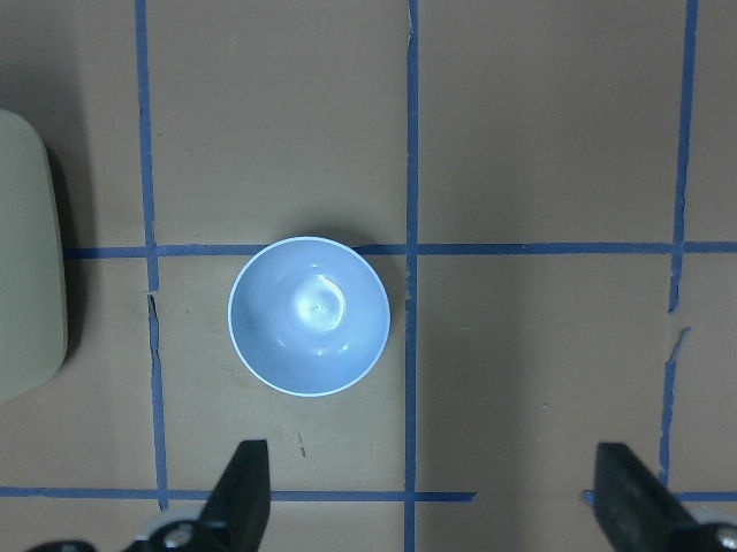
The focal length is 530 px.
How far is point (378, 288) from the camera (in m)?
0.458
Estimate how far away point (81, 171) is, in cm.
49.7
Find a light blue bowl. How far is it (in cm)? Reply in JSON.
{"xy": [308, 307], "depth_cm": 50.1}
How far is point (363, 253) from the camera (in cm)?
49.9
